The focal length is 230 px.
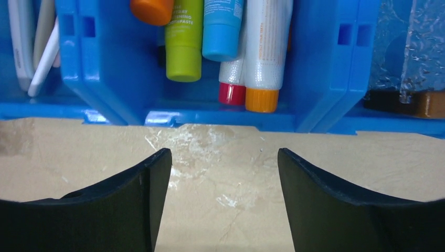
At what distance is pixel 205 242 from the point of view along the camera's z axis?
276 mm

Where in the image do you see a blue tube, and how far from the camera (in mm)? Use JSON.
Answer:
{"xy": [222, 26], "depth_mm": 174}

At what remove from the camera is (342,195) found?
2.87 inches

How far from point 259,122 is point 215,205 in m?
0.128

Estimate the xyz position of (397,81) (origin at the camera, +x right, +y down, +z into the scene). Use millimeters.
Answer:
(137, -39, 181)

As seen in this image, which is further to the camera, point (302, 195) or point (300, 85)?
point (300, 85)

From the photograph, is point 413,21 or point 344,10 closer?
point 344,10

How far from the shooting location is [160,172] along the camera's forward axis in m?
0.124

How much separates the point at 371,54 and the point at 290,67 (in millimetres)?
92

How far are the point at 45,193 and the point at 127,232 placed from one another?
10.27 inches

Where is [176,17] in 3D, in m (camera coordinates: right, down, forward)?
(-0.039, -0.087, 0.175)

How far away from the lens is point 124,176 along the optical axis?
0.097m

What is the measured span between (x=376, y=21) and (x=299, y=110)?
2.96 inches

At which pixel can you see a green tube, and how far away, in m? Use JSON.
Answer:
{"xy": [183, 37], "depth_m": 0.176}

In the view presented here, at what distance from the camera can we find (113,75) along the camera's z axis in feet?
0.469

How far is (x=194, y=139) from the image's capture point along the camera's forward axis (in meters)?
0.252

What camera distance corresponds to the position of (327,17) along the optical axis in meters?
0.134

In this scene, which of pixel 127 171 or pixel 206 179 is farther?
pixel 206 179

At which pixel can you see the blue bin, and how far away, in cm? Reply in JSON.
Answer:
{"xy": [314, 79], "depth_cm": 15.0}

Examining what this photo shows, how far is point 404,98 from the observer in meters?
0.169
